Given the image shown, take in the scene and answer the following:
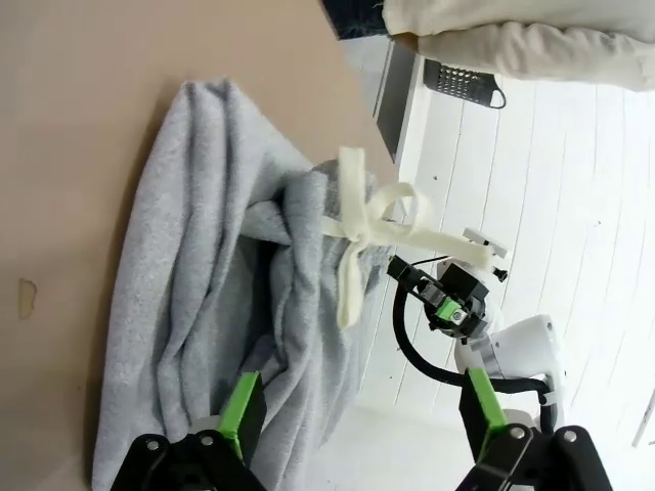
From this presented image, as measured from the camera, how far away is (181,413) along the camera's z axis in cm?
16.1

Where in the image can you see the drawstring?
(363, 230)

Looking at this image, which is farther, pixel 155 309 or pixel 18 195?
pixel 155 309

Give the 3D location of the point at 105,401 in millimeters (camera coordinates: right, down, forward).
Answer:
(-83, 58, 115)

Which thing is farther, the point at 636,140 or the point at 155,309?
the point at 636,140

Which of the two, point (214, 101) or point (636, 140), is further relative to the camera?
point (636, 140)

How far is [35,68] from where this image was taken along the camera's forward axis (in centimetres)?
6.4

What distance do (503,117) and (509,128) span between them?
2.46 inches

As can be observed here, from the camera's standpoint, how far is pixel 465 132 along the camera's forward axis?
5.289 feet

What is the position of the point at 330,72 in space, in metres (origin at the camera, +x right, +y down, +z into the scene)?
(0.004, -0.137, 0.263)

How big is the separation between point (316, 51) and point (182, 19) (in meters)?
0.138

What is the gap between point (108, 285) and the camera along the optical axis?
4.44 inches

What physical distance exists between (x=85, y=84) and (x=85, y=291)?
0.209ft

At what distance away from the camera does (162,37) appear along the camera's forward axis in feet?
0.337

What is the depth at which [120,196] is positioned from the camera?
0.109 metres

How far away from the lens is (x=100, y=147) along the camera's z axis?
9.5cm

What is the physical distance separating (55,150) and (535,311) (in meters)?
1.897

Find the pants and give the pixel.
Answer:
(221, 328)

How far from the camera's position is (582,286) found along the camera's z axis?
148.0 centimetres
